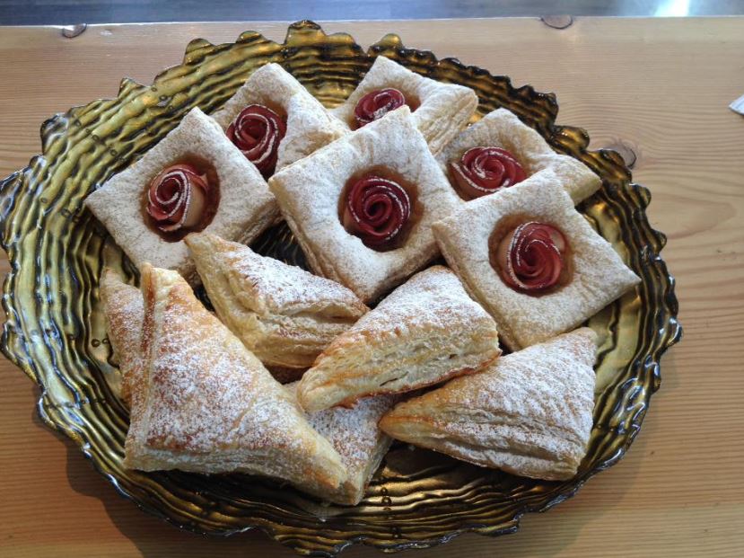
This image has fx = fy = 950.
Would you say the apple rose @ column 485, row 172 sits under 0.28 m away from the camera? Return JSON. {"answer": false}
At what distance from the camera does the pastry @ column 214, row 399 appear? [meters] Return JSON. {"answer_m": 0.423}
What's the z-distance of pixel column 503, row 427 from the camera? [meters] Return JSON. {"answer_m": 0.447}
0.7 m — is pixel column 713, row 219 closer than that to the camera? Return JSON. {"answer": true}
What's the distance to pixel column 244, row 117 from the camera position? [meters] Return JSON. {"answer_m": 0.539}
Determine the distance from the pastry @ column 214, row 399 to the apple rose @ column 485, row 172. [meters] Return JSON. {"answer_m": 0.207}
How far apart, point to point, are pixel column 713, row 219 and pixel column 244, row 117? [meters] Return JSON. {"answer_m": 0.285}
